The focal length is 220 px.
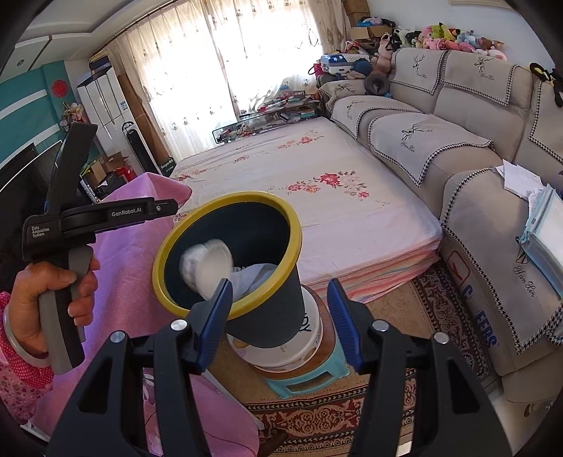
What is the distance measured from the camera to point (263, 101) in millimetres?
2384

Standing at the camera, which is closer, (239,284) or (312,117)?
(239,284)

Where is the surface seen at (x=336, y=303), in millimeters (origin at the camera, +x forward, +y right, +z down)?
(95, 27, 34)

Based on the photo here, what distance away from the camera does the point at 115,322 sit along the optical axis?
17.7 centimetres

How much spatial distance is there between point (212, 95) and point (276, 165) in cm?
165.4

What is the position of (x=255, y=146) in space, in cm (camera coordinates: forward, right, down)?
(190.2, -22.4, -78.5)

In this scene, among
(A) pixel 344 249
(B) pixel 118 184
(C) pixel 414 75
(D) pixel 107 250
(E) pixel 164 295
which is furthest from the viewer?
(B) pixel 118 184

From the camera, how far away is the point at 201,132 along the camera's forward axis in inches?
97.86

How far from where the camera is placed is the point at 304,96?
2.188 metres

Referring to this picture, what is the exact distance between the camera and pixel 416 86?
1.133m

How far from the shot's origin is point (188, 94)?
214.2cm

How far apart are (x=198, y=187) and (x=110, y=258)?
4.611ft

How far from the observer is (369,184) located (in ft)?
3.497

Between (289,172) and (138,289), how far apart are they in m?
1.237

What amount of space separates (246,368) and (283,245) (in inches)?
25.68

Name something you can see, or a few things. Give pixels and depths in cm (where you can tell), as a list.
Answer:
- patterned rug (440, 309): 67.1 cm
- small teal stool (310, 380)
- white tub (282, 348): 39.0 cm

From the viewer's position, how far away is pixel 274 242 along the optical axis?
0.386 m

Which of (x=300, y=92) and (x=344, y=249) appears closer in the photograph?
(x=344, y=249)
